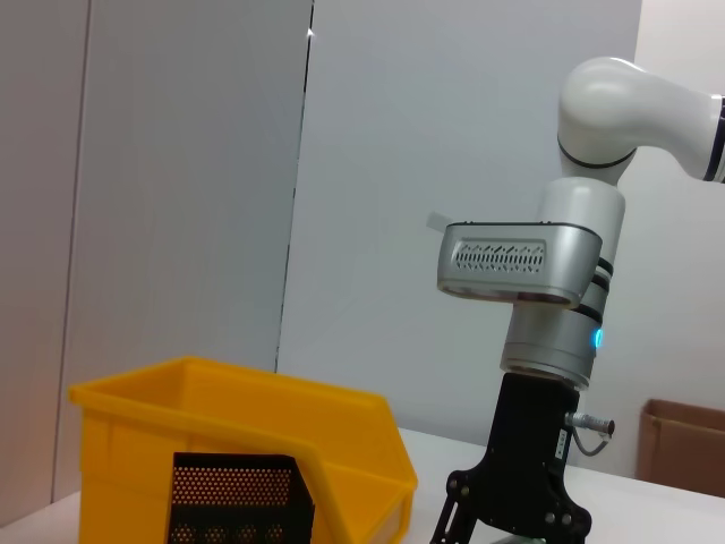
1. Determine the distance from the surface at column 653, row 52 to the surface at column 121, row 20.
2.166 m
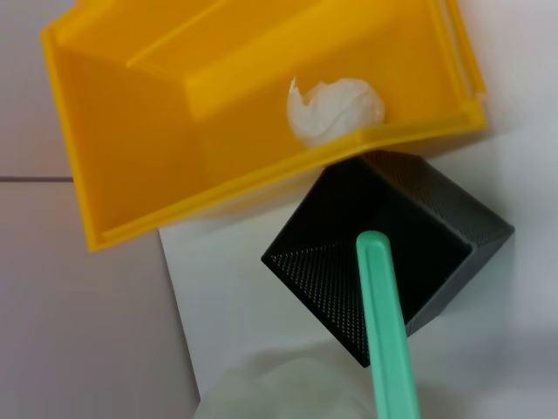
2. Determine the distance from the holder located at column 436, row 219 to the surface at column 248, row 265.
0.211 m
